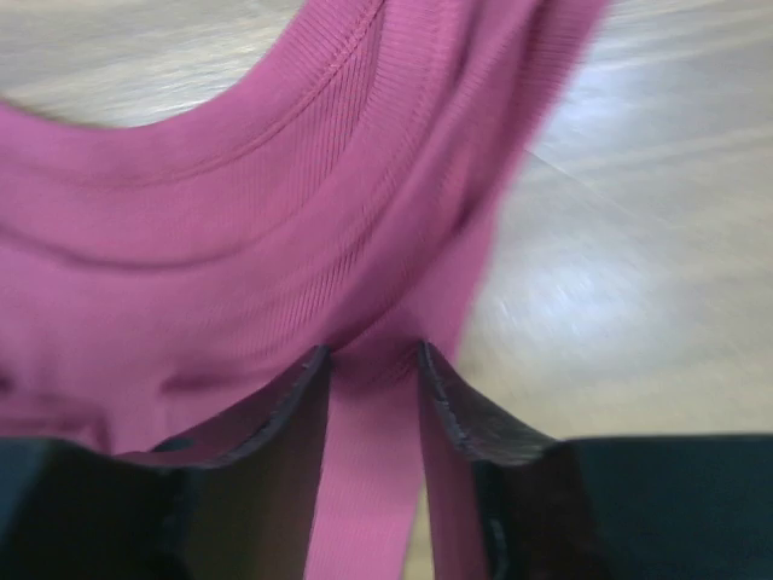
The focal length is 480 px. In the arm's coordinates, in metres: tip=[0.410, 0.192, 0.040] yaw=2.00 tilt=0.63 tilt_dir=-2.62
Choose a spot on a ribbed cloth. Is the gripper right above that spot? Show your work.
Ribbed cloth: at (315, 208)
Where the gripper would land: (373, 348)
Gap right in the image ≈ -0.017 m
Gap up in the image ≈ 0.044 m
Image right, in the arm's axes = (cos(yaw), sin(yaw)) = (cos(2.00), sin(2.00)) = (-0.416, 0.909)
Image up, in the arm's axes = (-sin(yaw), cos(yaw)) = (-0.909, -0.416)
Move = gap right × image right + gap up × image up = -0.017 × (-0.416, 0.909) + 0.044 × (-0.909, -0.416) = (-0.033, -0.034) m
New position = tip + move = (0.410, 0.192) + (-0.033, -0.034) = (0.377, 0.158) m
Distance to move = √((-0.033)² + (-0.034)²) = 0.047 m
Lined up (within 0.02 m)? 0.047 ≥ 0.02, so no
